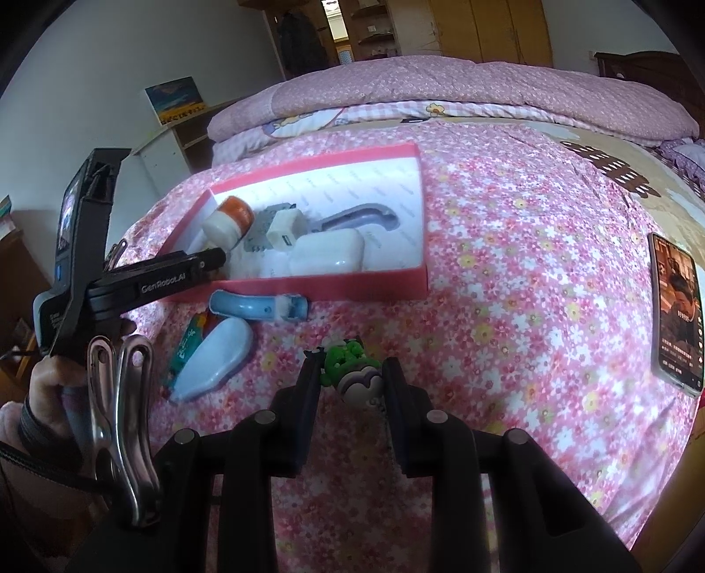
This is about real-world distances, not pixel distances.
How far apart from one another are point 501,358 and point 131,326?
9.88 inches

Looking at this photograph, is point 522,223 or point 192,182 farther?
point 192,182

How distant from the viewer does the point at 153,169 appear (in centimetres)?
114.8

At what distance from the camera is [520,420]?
4.39 inches

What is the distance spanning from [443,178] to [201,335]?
0.271 meters

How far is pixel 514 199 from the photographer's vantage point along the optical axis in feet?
0.693

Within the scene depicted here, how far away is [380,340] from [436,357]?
35 mm

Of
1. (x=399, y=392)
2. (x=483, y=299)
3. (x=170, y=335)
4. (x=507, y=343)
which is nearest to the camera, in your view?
(x=399, y=392)

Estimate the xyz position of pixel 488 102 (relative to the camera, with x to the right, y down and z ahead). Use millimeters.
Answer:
(378, -541, 541)

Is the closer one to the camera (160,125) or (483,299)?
(483,299)

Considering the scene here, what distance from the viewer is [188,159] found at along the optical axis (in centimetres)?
112.7

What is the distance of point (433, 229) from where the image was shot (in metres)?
0.210

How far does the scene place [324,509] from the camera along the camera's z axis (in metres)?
0.108

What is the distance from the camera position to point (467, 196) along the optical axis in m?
0.229

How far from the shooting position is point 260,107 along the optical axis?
66.8 centimetres

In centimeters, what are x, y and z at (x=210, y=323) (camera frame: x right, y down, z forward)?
(-11.2, 2.2, 19.1)

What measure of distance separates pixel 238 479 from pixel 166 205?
617 millimetres

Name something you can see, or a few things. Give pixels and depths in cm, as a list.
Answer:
- bed (507, 265): 17.1 cm
- green toy (353, 373): 10.8 cm
